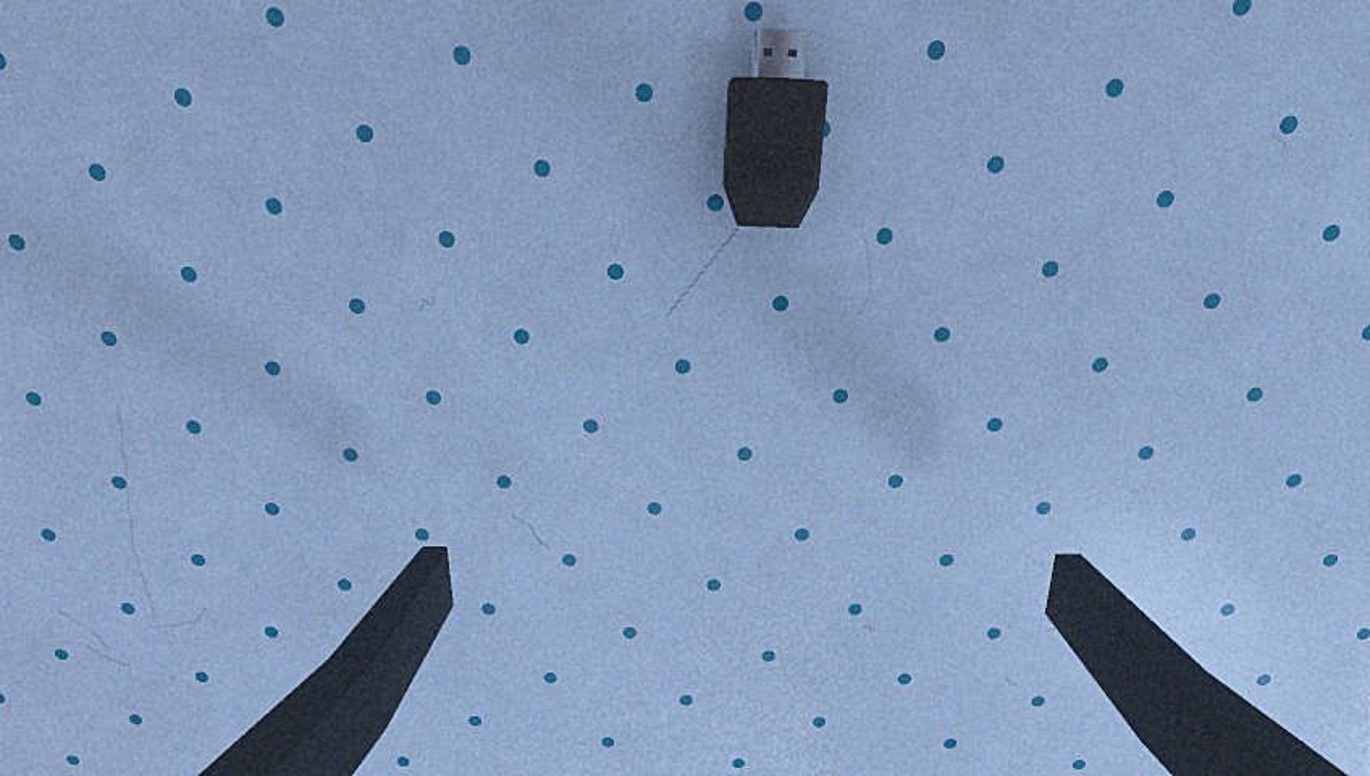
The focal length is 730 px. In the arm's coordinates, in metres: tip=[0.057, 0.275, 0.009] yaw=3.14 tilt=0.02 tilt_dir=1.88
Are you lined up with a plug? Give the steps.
Plug: pixel (774, 133)
Spot straight below the gripper: (740, 517)
Error right in the image ≈ 0.004 m
Error up in the image ≈ 0.069 m
Image right, in the arm's axes = (cos(yaw), sin(yaw)) = (cos(3.14), sin(3.14)) = (-1.000, 0.002)
Image up, in the arm's axes = (-sin(yaw), cos(yaw)) = (-0.002, -1.000)
Move = error right * image right + error up * image up = 0.004 * (-1.000, 0.002) + 0.069 * (-0.002, -1.000) = (-0.004, -0.069) m
Target = tip + move = (0.057, 0.275) + (-0.004, -0.069) = (0.053, 0.206) m
Distance to move = sqrt((-0.004)^2 + (-0.069)^2) = 0.069 m
Lined up (within 0.02 m)? 0.069 >= 0.02, so no
